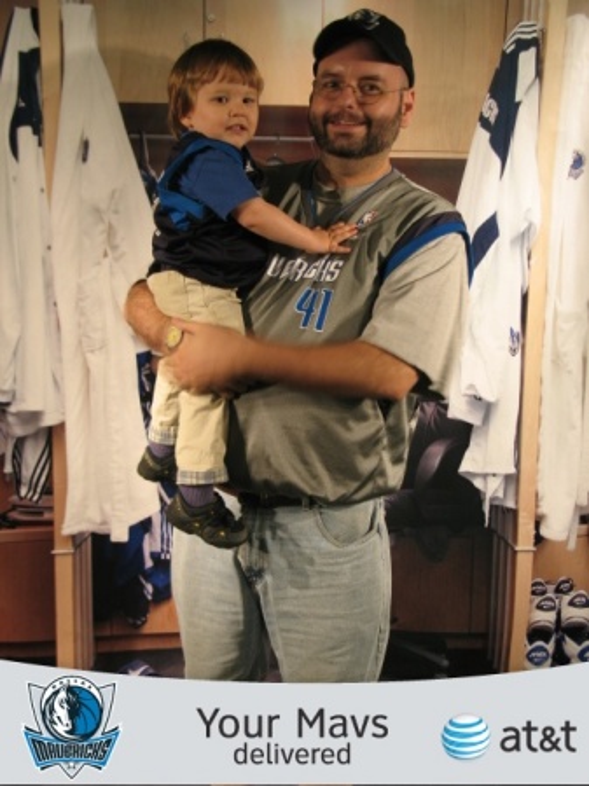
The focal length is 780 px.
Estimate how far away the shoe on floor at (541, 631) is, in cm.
143.0
